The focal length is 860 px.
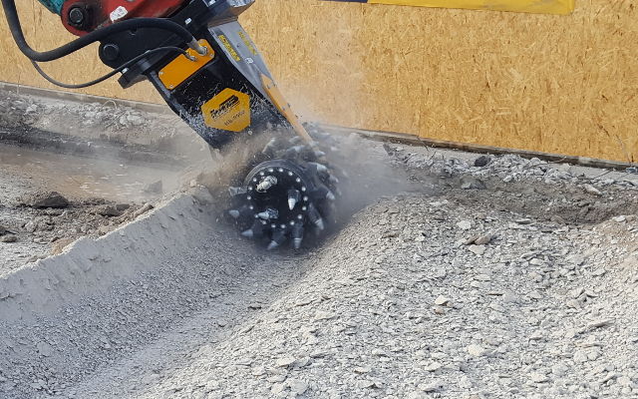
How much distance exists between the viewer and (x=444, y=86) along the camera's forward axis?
21.6ft

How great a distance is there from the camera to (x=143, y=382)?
12.3 feet

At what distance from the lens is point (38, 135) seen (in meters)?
7.41

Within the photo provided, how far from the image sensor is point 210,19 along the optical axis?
480 cm

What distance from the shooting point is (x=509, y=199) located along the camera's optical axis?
18.5 feet

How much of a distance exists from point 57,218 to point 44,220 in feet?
0.36

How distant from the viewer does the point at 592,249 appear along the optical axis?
475 cm

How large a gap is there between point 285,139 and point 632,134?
2648mm

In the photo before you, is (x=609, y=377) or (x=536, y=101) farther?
(x=536, y=101)

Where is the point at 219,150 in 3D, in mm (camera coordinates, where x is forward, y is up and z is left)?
(5230, 301, 606)

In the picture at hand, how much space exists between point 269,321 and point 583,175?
2977 mm

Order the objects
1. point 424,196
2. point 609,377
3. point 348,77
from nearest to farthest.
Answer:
point 609,377
point 424,196
point 348,77

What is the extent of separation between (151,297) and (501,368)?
1.89 m

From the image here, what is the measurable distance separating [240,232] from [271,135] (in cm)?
64

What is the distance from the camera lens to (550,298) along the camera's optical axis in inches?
169

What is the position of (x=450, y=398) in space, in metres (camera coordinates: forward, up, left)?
(3.29, -0.76, -0.50)

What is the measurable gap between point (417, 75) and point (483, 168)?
96cm

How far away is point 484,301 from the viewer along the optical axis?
13.7 ft

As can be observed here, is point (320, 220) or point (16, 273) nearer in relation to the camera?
point (16, 273)

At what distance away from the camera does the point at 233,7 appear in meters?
4.98

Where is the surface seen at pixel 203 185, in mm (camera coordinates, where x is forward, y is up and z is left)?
(5457, 92, 734)

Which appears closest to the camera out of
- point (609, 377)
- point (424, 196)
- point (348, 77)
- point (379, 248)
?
point (609, 377)

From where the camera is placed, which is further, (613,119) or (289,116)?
(613,119)
